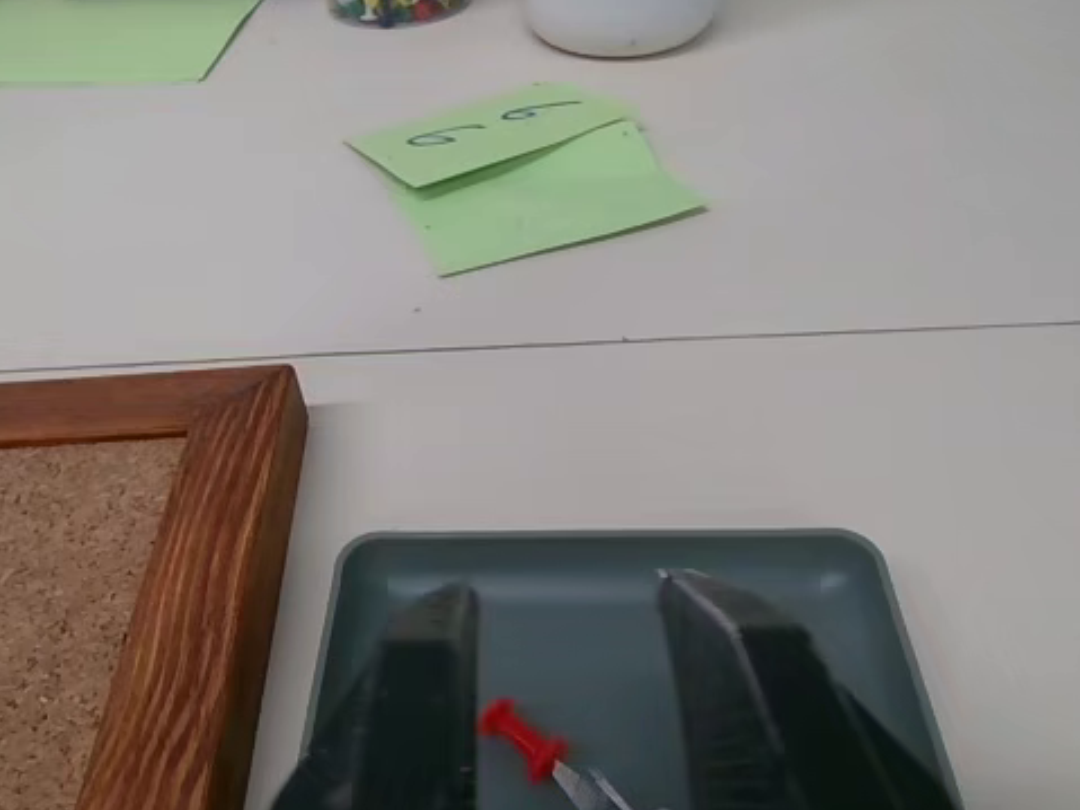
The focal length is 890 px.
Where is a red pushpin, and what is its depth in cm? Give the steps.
Pixel: (544, 752)
Edge pixels: (490, 707), (555, 766)
Apparent size = √((555 − 490)² + (766 − 707)²) = 88 px
Physical size ≈ 1.4 cm
Depth = focal length × physical size ÷ apparent size = 890 × 1.4 ÷ 88 = 14.2 cm
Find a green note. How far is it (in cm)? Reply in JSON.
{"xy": [598, 186], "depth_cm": 26.5}
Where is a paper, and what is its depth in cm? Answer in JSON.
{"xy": [429, 152], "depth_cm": 27.9}
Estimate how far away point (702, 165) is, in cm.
27.1
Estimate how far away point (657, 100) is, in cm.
30.2
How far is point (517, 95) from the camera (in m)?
0.308
